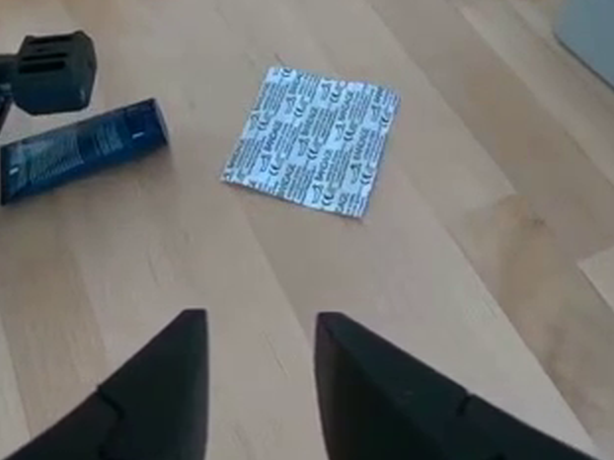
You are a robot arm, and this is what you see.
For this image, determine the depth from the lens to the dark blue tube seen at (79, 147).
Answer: Approx. 35.0 cm.
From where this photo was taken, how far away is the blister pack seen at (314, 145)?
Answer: Approx. 37.7 cm.
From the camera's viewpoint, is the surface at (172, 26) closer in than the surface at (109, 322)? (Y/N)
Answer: N.
